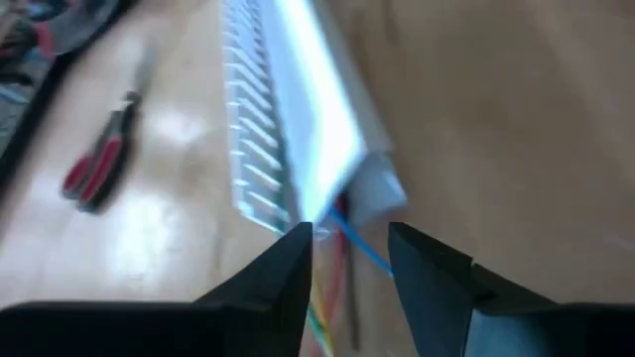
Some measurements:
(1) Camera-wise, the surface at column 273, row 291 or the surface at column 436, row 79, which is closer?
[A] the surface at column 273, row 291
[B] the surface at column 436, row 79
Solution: A
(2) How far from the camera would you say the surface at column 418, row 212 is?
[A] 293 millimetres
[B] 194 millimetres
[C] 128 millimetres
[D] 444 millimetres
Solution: C
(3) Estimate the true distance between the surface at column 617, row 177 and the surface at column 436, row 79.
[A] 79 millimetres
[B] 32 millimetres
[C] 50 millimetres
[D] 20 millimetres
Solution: A
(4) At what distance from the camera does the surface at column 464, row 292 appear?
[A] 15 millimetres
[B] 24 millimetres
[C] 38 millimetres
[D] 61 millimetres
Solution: D
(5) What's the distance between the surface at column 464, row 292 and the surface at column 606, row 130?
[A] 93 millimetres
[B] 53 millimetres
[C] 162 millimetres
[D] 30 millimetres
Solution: A
